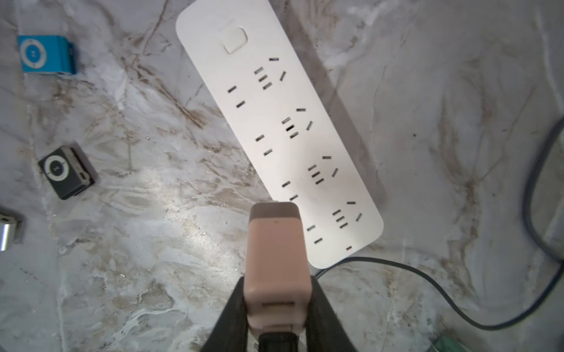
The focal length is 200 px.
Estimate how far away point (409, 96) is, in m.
0.183
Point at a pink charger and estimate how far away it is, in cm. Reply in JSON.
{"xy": [276, 253], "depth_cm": 7.5}
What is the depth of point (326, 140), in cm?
16.2
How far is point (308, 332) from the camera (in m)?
0.077
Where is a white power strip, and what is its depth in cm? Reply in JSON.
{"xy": [274, 121], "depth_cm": 16.0}
